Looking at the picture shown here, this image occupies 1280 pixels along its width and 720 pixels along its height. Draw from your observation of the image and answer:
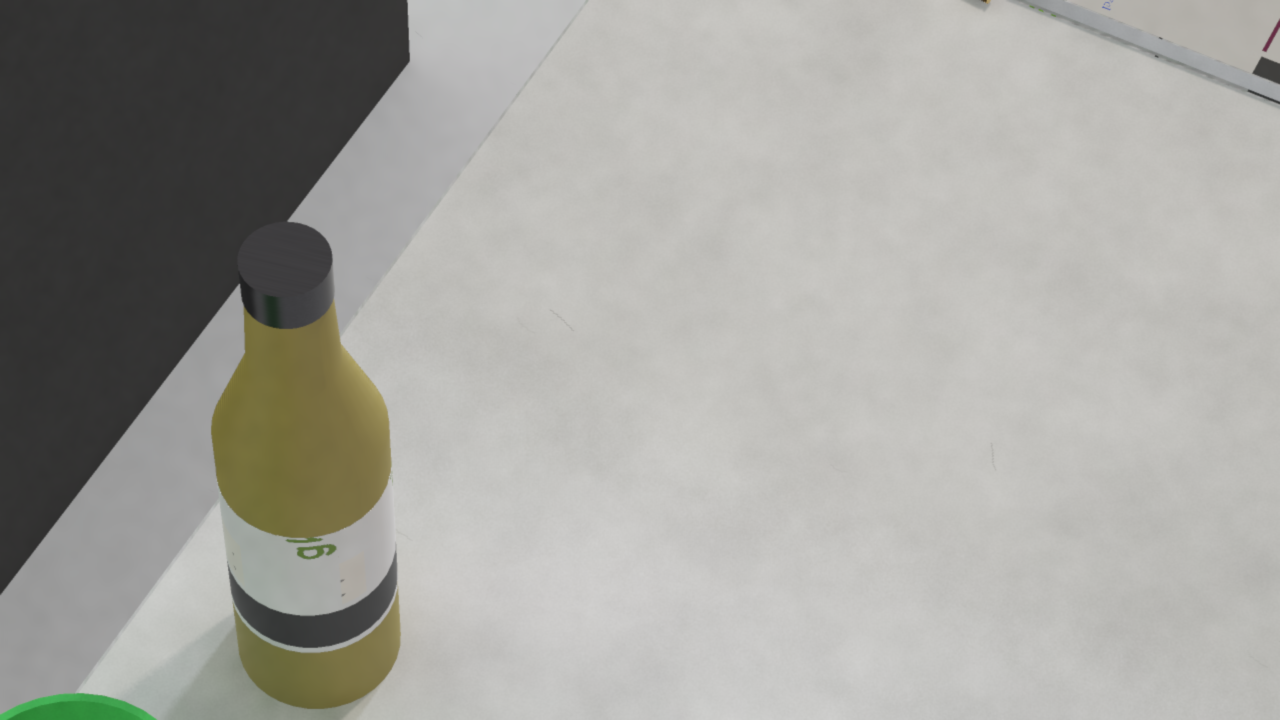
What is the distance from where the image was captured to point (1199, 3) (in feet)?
4.843

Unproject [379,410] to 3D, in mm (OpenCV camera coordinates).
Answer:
(-87, 17, 1182)

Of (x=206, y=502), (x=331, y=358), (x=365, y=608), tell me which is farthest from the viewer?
(x=206, y=502)

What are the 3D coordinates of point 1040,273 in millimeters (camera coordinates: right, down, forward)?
(160, -35, 1407)

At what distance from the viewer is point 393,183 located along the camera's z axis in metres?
2.270

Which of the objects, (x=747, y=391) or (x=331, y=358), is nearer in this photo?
(x=331, y=358)

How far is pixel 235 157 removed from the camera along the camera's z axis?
6.991ft

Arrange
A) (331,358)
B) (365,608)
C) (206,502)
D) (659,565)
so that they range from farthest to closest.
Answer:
(206,502) → (659,565) → (365,608) → (331,358)

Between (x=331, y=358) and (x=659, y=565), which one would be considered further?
(x=659, y=565)

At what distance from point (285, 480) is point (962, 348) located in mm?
331

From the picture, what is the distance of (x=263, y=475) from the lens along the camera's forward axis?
1.166m

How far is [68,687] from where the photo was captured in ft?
6.714

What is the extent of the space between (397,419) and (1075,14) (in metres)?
0.347

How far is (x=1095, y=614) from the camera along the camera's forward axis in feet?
4.312

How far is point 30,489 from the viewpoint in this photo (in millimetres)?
2058

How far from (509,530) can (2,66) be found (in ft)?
1.944

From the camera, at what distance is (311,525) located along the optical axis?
1.183 meters

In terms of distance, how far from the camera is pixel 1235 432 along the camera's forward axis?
4.476ft

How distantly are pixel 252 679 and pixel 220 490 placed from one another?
0.115 meters

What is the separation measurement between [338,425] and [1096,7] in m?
0.460

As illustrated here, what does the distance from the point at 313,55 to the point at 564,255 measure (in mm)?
802

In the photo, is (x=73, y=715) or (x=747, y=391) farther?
(x=747, y=391)

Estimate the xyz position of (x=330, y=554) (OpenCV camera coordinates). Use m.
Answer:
(-0.105, 0.066, 1.200)
